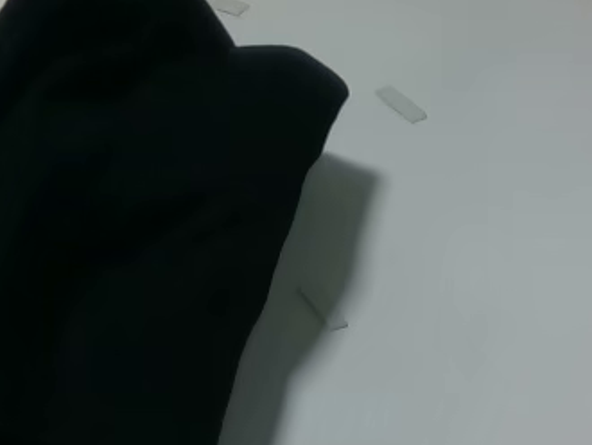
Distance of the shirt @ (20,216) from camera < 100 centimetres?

yes

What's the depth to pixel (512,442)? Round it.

about 45 centimetres

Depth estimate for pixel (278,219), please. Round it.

about 46 centimetres

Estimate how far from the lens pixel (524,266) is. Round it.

about 52 centimetres

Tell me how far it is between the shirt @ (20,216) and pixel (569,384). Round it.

about 24 centimetres

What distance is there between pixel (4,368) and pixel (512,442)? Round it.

about 20 centimetres

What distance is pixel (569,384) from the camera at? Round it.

about 47 centimetres

